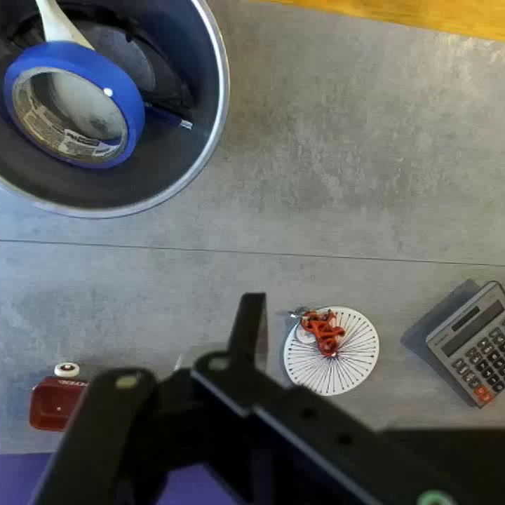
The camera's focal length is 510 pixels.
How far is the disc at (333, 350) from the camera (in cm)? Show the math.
True span ≈ 10.3 cm
Opposite edges: (291, 378), (372, 325)
Span in pixels = √((372 − 291)² + (378 − 325)²) = 97 px
Depth = focal length × true span / span in pixels = 510 × 10.3 / 97 = 54.2 cm
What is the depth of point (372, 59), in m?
0.47
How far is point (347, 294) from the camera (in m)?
0.54
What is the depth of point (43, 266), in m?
0.47
